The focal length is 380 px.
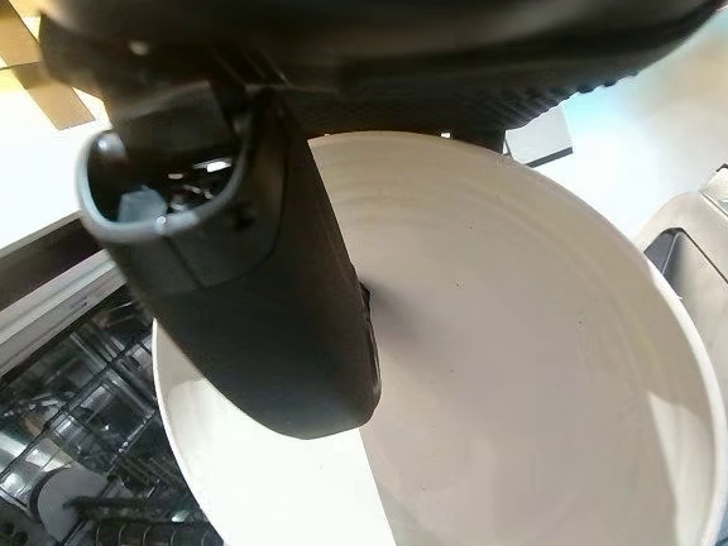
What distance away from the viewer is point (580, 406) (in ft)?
0.387

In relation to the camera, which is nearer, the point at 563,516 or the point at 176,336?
the point at 176,336

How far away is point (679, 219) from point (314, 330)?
0.419 meters

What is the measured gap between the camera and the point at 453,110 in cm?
7.8

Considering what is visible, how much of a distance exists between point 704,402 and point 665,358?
0.043 feet

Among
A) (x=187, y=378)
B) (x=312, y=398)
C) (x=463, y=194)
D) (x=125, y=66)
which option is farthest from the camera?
(x=187, y=378)

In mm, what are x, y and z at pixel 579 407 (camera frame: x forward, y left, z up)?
(118, -68, -42)

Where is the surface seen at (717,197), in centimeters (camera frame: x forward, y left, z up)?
(32.5, -30.7, 6.5)

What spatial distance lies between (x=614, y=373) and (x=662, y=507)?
39 millimetres

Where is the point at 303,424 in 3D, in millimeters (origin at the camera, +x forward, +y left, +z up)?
(83, 13, -33)

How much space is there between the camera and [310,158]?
0.062m

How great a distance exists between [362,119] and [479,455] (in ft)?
0.405

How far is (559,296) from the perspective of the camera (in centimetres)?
11.5

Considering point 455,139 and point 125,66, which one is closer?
point 125,66

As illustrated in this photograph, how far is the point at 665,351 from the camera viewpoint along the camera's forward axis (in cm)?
10.1

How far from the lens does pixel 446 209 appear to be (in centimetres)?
11.8

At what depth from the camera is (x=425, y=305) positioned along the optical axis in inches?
5.48

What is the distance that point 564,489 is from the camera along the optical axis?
126 mm

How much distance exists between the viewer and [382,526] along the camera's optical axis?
0.157 meters

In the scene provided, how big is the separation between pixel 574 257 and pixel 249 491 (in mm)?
160

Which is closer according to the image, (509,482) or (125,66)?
(125,66)

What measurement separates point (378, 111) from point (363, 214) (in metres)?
0.050

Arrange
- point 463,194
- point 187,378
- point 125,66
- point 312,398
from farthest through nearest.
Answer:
point 187,378
point 463,194
point 312,398
point 125,66
